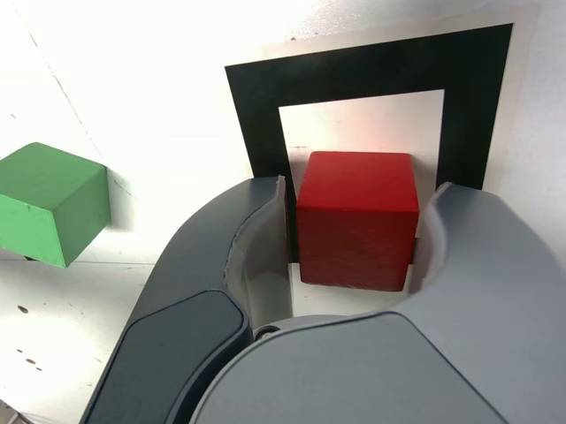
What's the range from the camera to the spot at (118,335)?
The depth is 29.2 cm.
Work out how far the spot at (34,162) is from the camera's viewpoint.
The spot at (34,162) sits about 16.4 cm away.
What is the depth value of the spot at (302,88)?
The depth is 13.2 cm.
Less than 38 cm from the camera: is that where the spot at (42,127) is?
yes
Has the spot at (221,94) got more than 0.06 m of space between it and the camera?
yes
